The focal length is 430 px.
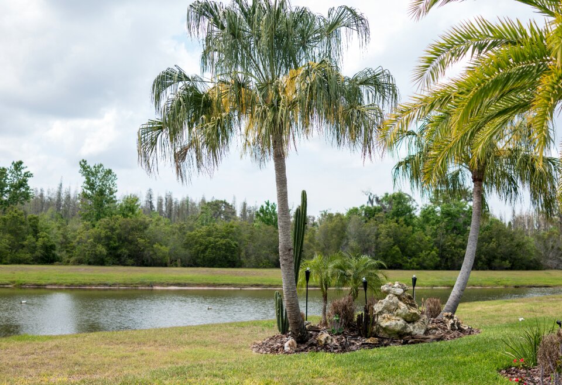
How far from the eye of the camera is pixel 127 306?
21922 millimetres

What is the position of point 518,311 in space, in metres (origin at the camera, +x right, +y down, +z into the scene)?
(9.51, 4.76, 17.41)

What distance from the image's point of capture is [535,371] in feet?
19.6

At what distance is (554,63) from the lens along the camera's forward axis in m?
6.12

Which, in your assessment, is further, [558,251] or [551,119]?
[558,251]

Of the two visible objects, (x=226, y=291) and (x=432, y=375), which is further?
(x=226, y=291)

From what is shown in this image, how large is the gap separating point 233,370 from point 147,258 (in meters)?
47.0

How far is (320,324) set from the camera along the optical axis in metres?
11.7

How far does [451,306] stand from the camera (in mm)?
12766

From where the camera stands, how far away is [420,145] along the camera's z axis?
44.1 ft

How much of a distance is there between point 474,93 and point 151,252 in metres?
48.6

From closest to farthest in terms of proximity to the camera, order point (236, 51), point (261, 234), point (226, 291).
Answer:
point (236, 51)
point (226, 291)
point (261, 234)

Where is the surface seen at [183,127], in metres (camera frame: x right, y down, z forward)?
(-2.24, -1.50, 10.01)

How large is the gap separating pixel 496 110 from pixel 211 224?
170 ft

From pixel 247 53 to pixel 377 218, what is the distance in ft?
161

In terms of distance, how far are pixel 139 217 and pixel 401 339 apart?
5176cm

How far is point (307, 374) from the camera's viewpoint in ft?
21.7

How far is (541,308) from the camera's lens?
18.1 m

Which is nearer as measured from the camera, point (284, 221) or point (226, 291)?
point (284, 221)

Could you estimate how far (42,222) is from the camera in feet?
180

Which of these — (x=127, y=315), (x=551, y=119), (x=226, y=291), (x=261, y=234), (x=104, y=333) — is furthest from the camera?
(x=261, y=234)

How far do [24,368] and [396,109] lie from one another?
8.22 m

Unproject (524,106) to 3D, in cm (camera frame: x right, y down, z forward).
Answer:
(405, -143, 722)
